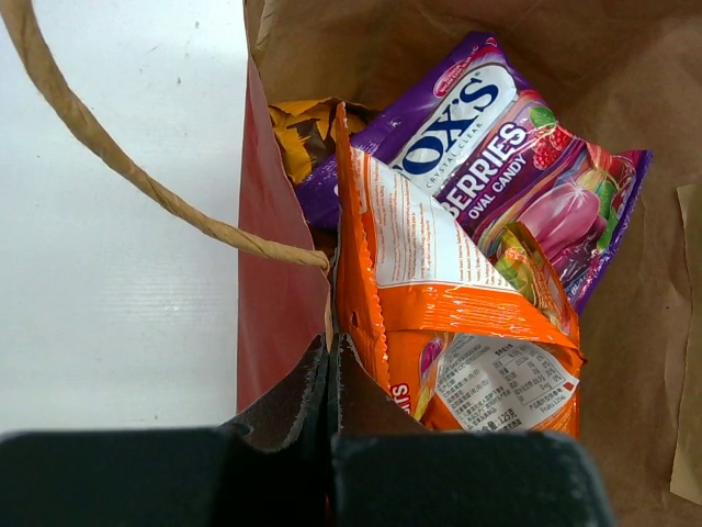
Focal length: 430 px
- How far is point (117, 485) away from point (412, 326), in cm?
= 10.8
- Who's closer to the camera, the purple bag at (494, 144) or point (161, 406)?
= purple bag at (494, 144)
